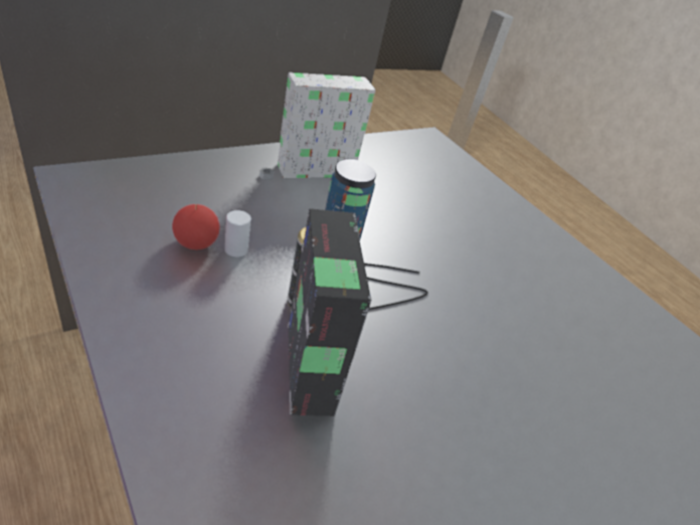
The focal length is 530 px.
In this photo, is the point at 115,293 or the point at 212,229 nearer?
the point at 115,293

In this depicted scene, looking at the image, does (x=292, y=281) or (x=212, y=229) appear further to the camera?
(x=212, y=229)

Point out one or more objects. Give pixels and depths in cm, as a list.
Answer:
- jar (352, 190): 87.1 cm
- box (323, 124): 104.0 cm
- cylinder (237, 233): 84.4 cm

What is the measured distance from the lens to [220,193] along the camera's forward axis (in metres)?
1.006

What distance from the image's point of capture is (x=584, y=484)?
677 millimetres

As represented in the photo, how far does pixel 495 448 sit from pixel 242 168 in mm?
724

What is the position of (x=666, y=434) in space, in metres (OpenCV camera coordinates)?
(0.459, 0.251, 0.769)

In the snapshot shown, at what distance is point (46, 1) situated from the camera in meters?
1.086

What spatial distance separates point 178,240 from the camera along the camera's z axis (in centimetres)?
84.2

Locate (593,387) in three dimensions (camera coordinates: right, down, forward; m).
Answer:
(0.374, 0.192, 0.812)

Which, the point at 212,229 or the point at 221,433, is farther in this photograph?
the point at 212,229

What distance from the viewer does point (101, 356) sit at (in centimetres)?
67.4

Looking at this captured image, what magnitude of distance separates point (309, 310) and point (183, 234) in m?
0.349

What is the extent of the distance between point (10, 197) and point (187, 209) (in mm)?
1680

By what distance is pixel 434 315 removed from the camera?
0.865m

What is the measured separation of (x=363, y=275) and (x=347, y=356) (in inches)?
3.93

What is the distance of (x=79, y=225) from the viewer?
857 millimetres

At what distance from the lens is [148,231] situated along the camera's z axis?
0.880 metres
